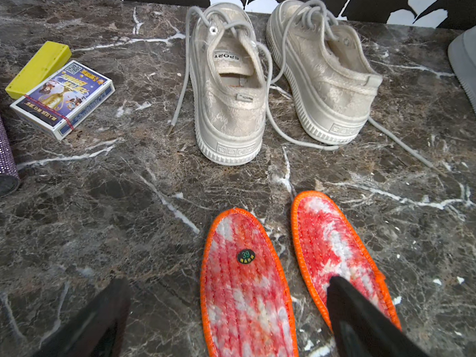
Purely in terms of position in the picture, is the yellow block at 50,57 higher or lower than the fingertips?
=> higher
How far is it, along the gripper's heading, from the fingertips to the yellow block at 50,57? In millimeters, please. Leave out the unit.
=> 253
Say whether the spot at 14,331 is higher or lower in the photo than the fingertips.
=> lower
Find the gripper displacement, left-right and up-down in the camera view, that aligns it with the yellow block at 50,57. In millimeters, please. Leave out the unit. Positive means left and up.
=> (+220, +60)
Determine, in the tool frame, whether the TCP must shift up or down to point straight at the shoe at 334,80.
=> up
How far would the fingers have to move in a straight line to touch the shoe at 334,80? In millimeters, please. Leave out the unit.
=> 249
